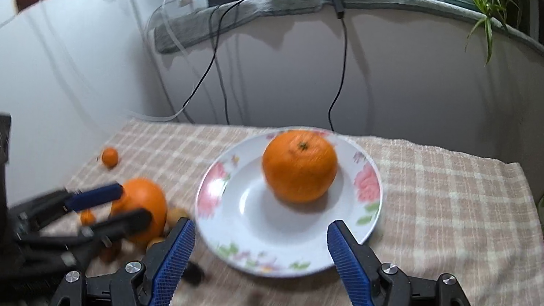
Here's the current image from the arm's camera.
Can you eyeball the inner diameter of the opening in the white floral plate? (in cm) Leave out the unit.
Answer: 16.6
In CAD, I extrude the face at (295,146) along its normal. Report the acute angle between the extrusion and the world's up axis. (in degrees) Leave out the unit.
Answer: 9
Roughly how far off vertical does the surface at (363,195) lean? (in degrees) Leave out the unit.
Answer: 56
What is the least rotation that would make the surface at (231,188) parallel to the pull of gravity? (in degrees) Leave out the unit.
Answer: 54
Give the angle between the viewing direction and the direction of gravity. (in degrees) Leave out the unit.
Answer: 51
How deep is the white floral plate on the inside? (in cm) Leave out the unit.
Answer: 2.9
